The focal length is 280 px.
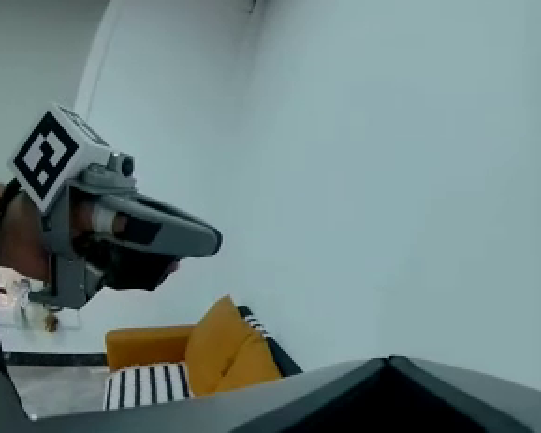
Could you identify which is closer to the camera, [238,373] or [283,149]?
[238,373]

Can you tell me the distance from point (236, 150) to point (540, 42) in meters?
1.698

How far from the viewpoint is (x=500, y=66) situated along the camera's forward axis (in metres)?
0.333

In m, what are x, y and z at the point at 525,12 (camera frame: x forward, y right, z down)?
(0.283, 0.385, -0.368)

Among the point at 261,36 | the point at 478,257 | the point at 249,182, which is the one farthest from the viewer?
the point at 261,36

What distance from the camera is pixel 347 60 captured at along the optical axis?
0.810m

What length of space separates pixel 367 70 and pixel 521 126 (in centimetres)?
49.8

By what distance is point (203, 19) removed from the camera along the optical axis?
2.041 m

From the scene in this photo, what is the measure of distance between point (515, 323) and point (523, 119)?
318mm

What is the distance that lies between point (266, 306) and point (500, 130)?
106.9 cm

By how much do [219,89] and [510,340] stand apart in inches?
89.14

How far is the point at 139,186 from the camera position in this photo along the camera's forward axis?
1.993 m

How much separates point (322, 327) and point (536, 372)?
0.587 metres

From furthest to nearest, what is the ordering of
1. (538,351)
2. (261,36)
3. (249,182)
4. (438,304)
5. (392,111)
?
(261,36) > (249,182) > (392,111) > (438,304) > (538,351)

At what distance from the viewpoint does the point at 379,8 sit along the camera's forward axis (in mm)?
693

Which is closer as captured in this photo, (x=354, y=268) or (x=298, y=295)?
(x=354, y=268)

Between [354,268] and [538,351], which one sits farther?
[354,268]

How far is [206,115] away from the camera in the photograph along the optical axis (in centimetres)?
210.1

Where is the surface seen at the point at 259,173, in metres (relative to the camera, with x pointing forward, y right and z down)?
(1.399, -0.056, -0.202)

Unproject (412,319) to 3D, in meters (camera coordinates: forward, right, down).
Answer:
(0.473, 0.258, 0.203)

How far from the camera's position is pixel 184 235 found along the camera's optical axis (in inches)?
9.94

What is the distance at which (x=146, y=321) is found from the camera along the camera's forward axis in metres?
2.035

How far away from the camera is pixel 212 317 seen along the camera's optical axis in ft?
4.498
